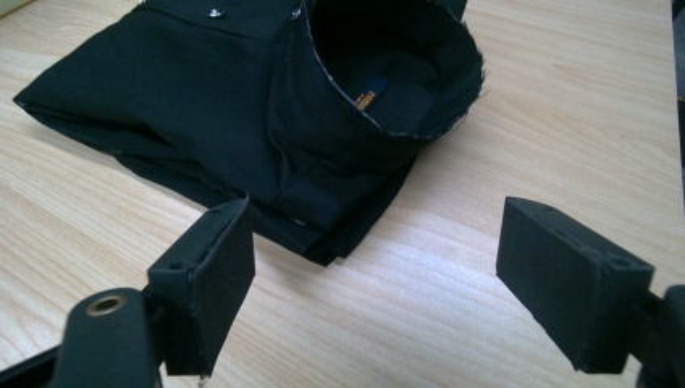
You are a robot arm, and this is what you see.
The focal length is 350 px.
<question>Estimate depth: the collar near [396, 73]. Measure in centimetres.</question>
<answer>22.3 cm</answer>
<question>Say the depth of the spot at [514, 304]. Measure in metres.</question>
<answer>0.158 m</answer>
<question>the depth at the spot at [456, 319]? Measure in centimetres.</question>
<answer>15.4 cm</answer>
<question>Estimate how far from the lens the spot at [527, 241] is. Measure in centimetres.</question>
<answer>8.6 cm</answer>
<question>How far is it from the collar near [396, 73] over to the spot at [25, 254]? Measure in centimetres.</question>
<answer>22.2 cm</answer>
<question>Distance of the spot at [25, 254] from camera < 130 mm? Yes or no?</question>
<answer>No</answer>
